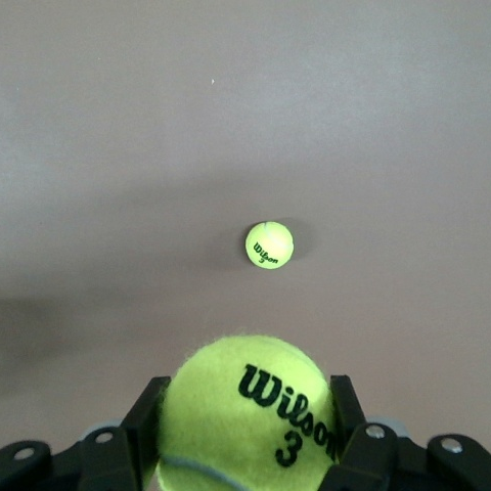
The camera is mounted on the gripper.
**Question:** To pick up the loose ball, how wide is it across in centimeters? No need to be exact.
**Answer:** 7

